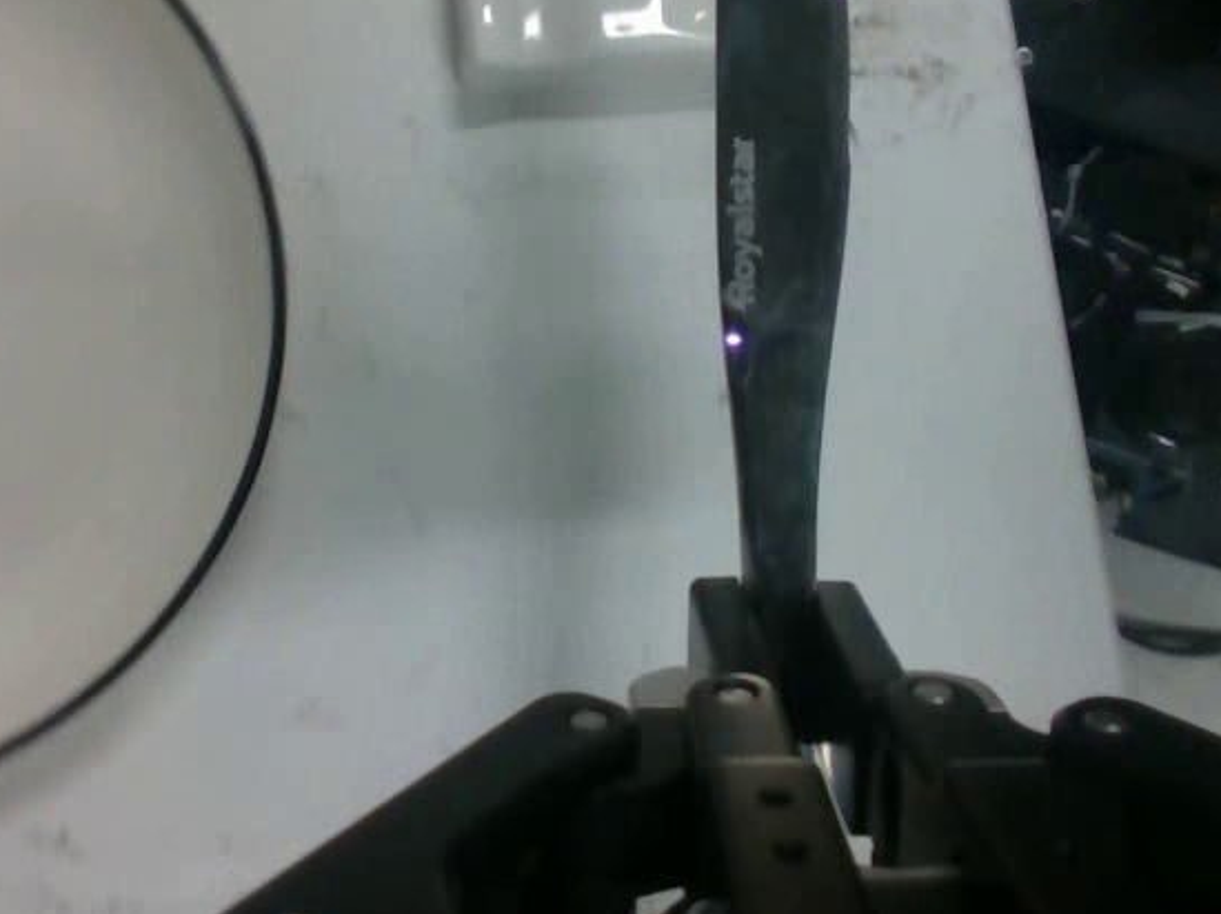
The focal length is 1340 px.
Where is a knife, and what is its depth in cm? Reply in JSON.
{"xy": [775, 302], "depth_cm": 16.4}
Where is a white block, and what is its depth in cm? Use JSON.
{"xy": [573, 14], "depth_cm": 25.7}
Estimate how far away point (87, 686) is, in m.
0.26
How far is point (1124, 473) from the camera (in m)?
0.63
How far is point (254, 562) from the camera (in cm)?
26.0
